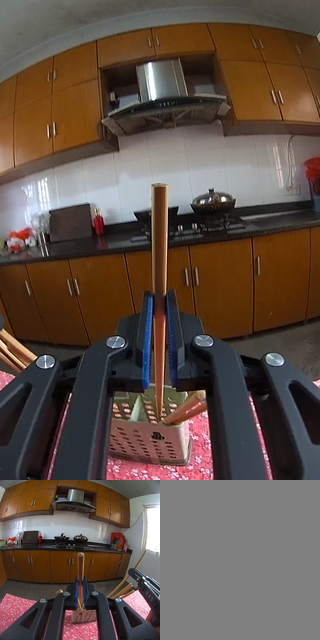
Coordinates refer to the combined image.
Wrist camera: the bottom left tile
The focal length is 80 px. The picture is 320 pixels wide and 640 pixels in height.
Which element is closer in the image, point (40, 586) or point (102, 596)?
point (102, 596)

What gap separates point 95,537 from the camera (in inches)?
72.82

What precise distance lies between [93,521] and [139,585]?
1923mm

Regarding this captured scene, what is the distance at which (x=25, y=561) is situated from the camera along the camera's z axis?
1.099m

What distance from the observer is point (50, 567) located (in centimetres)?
126.3

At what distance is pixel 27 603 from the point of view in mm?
294

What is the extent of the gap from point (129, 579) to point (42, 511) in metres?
2.577

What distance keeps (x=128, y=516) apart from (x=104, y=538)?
3.256 ft

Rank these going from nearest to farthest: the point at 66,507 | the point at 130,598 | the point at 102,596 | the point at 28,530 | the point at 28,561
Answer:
the point at 102,596
the point at 130,598
the point at 28,561
the point at 66,507
the point at 28,530

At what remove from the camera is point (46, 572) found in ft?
4.184

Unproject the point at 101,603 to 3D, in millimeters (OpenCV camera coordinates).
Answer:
(21, 41, 60)

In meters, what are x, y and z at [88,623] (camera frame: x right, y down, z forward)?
(0.037, 0.296, 0.260)

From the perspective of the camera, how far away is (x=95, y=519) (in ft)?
5.458

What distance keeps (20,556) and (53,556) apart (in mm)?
627

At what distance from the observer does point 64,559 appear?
4.174ft

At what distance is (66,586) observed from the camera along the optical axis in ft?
4.615

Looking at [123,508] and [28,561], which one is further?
[123,508]
